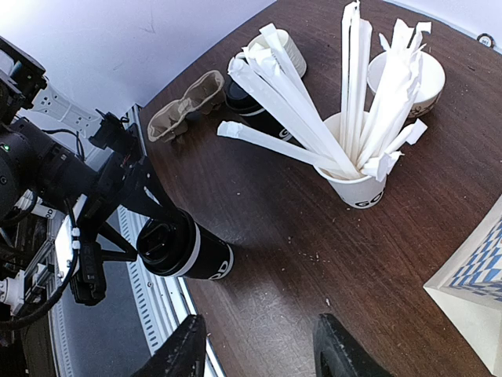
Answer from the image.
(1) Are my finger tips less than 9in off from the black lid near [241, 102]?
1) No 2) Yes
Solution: 1) No
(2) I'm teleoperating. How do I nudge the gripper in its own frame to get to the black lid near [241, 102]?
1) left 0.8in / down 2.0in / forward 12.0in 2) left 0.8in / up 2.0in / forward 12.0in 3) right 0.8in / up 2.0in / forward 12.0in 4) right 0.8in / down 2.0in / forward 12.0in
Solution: 2) left 0.8in / up 2.0in / forward 12.0in
